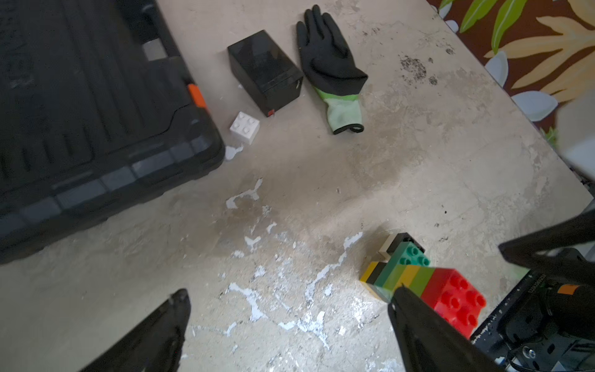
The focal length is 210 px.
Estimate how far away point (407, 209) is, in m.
0.324
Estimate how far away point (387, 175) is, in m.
0.335
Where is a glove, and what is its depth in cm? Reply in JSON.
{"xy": [337, 79], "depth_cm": 35.7}
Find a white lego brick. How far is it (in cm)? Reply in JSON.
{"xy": [244, 128], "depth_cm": 29.7}
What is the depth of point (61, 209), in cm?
19.4
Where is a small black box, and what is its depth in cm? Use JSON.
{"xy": [269, 76], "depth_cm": 29.8}
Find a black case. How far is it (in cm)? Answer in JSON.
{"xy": [108, 135], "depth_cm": 21.2}
